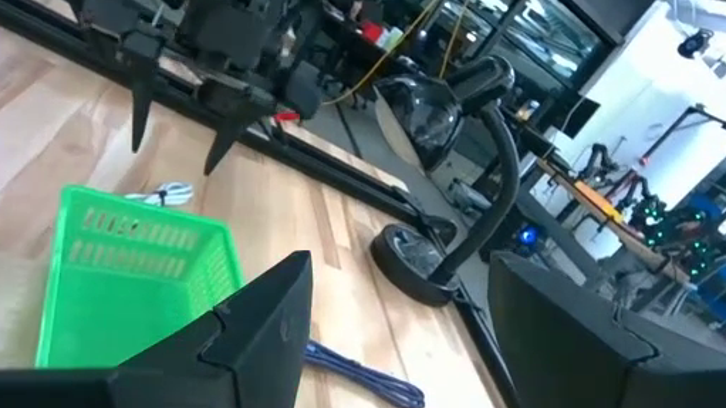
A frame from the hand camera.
For this image, determine the depth of the spot at pixel (340,95). In m, please. Tell me briefly.

Looks like 3.906 metres.

Could you tell me how far apart the spot at pixel (701,157) and the spot at pixel (340,95) really are, in m? Answer in a sentence.

That's roughly 3.047 metres.

How far from the camera would you say the spot at pixel (701,157) is, in m? Answer in a sentence.

The camera is 3.763 metres from the spot at pixel (701,157).

How far is the spot at pixel (277,63) located from the spot at pixel (206,398), in m? Answer in a sentence.

I'd say 0.339 metres.

The spot at pixel (692,93) from the spot at pixel (209,331), distance, in m? Tell me briefly.

5.037 metres

How far back from the lens is the spot at pixel (277,63), in m? Answer in a sentence.

It's roughly 0.359 metres from the lens.

